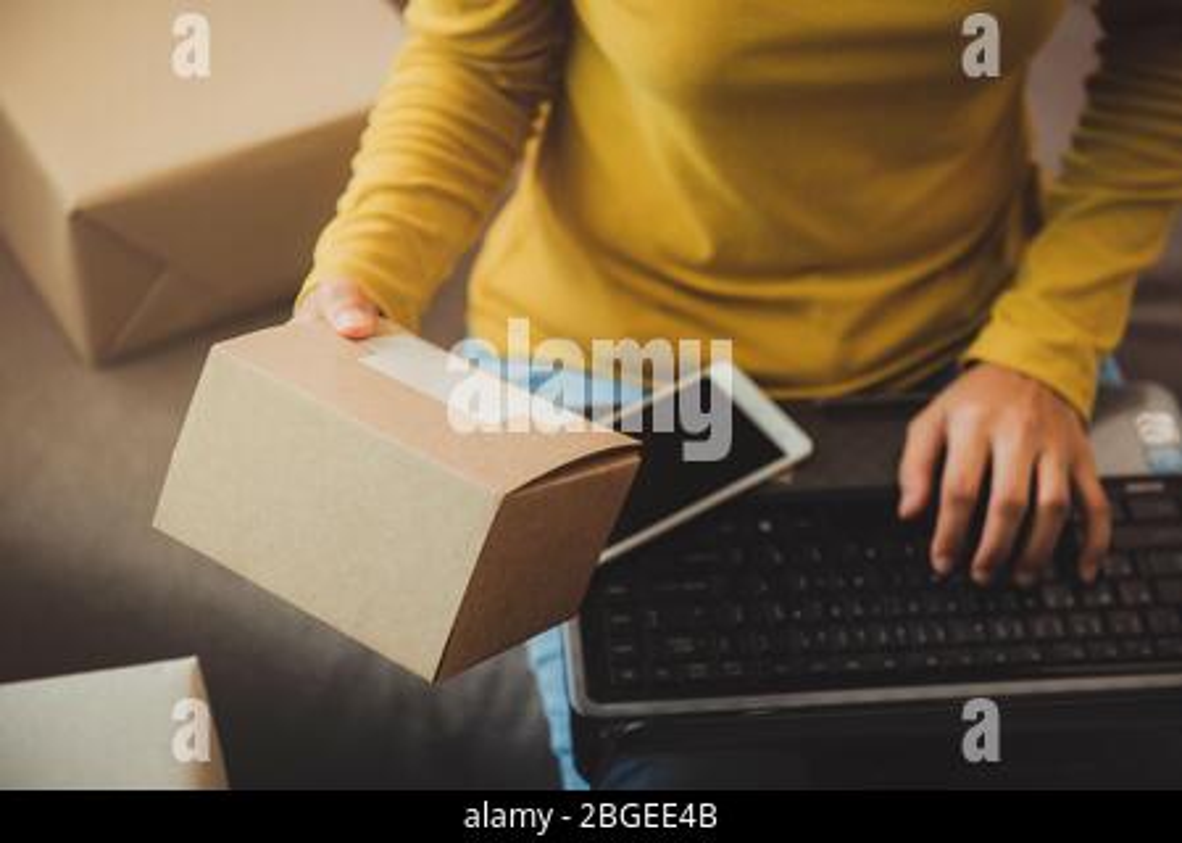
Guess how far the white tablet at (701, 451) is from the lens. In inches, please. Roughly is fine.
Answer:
46 in.
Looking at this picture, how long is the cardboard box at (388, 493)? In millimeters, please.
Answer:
181 mm.
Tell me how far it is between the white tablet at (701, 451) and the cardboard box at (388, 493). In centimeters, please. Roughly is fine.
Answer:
30 cm.
